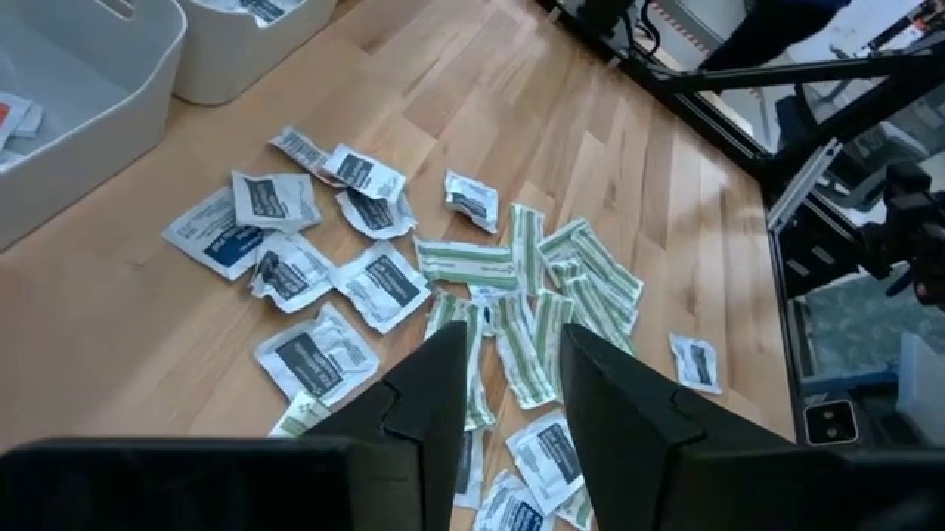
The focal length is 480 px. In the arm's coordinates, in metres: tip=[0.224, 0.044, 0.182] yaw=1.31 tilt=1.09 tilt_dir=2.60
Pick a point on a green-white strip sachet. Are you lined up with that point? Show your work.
Green-white strip sachet: at (526, 376)
Going straight down, the gripper lands at: (323, 507)
Error right in the image ≈ 0.123 m
Error up in the image ≈ 0.096 m
Image right, in the arm's axes = (cos(yaw), sin(yaw)) = (cos(1.31), sin(1.31)) = (0.258, 0.966)
Image up, in the arm's axes = (-sin(yaw), cos(yaw)) = (-0.966, 0.258)
Move = error right × image right + error up × image up = 0.123 × (0.258, 0.966) + 0.096 × (-0.966, 0.258) = (-0.061, 0.144) m
Goal = tip + move = (0.224, 0.044) + (-0.061, 0.144) = (0.163, 0.188) m
Length of the move = √((-0.061)² + 0.144²) = 0.156 m
Lined up (within 0.02 m)? 0.156 ≥ 0.02, so no
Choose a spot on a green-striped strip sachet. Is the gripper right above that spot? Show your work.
Green-striped strip sachet: at (454, 309)
Going straight down, the gripper lands at: (323, 507)
Error right in the image ≈ 0.063 m
Error up in the image ≈ 0.132 m
Image right, in the arm's axes = (cos(yaw), sin(yaw)) = (cos(1.31), sin(1.31)) = (0.258, 0.966)
Image up, in the arm's axes = (-sin(yaw), cos(yaw)) = (-0.966, 0.258)
Move = error right × image right + error up × image up = 0.063 × (0.258, 0.966) + 0.132 × (-0.966, 0.258) = (-0.111, 0.095) m
Goal = tip + move = (0.224, 0.044) + (-0.111, 0.095) = (0.113, 0.139) m
Length of the move = √((-0.111)² + 0.095²) = 0.146 m
Lined up (within 0.02 m)? 0.146 ≥ 0.02, so no
